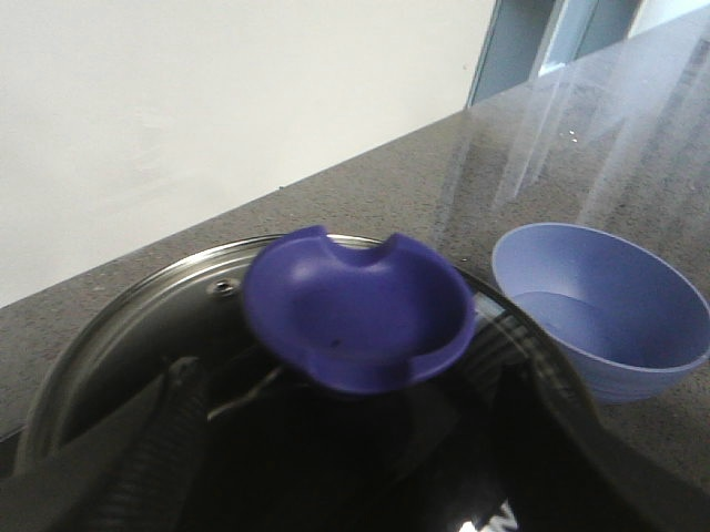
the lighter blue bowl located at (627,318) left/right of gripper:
Right
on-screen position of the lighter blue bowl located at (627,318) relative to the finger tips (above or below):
Above
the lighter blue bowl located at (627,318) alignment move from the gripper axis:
Right: 8.3 inches; down: 5.1 inches
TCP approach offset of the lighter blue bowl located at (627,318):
10.8 inches
